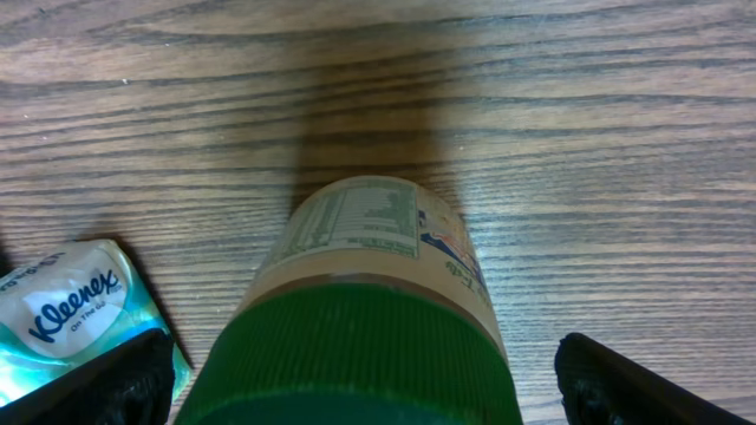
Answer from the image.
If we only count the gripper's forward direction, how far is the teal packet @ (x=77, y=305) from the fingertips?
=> 2.6 centimeters.
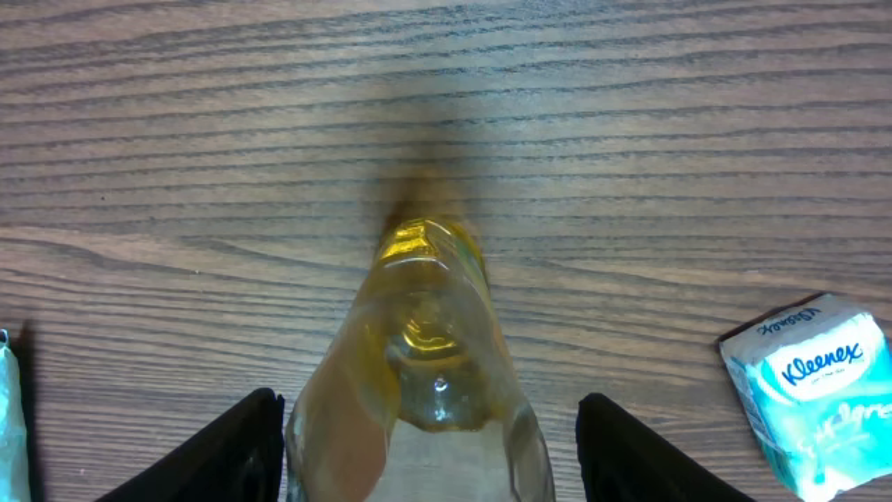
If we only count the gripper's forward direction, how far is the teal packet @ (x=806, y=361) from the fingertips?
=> 6.9 centimeters.
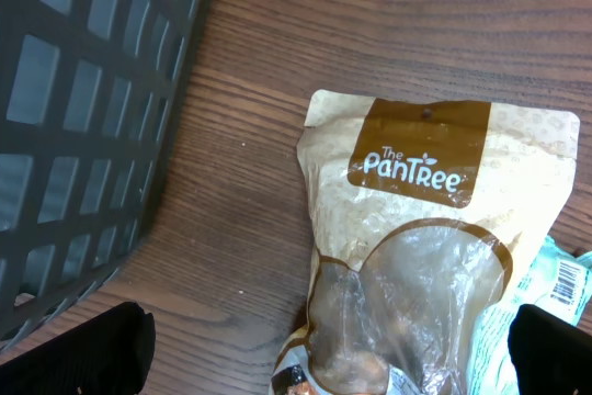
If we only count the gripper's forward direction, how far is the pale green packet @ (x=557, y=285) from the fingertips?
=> 9.9 centimeters.
